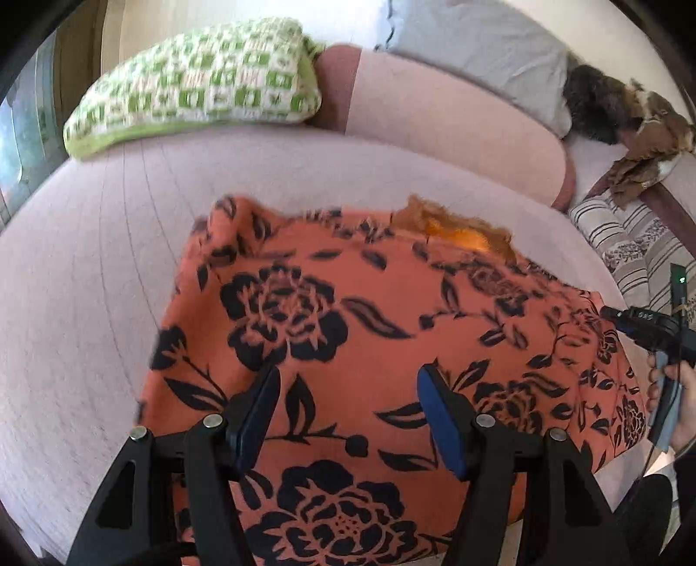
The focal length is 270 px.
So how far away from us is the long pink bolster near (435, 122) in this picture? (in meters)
It's about 0.496 m away.
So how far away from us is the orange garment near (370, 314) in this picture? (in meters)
It's about 0.165 m away.
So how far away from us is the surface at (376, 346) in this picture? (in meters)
It's about 0.151 m away.
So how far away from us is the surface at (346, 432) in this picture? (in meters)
It's about 0.116 m away.
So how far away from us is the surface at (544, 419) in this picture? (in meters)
It's about 0.131 m away.
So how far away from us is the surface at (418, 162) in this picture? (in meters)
It's about 0.418 m away.
